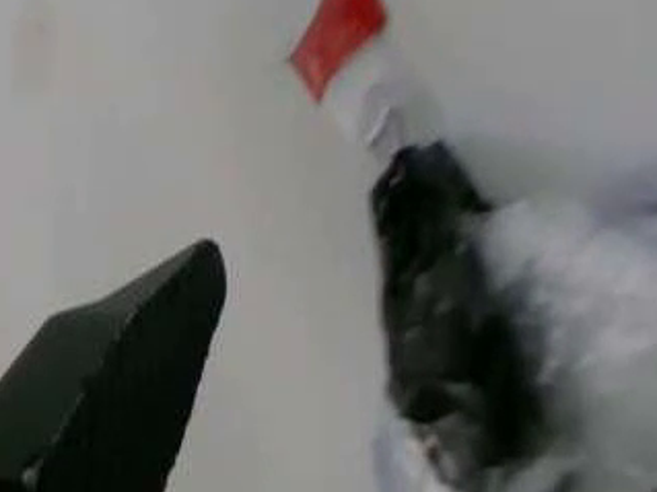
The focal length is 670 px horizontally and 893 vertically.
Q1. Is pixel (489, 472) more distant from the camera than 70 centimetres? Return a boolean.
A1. False

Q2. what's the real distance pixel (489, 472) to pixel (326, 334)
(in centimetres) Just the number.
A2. 13.7

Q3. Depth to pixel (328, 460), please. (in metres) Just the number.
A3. 0.407

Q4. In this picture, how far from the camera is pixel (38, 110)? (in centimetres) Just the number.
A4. 50.4

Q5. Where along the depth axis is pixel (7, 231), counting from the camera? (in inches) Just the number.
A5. 22.4

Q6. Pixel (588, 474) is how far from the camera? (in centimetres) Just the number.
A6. 24.3

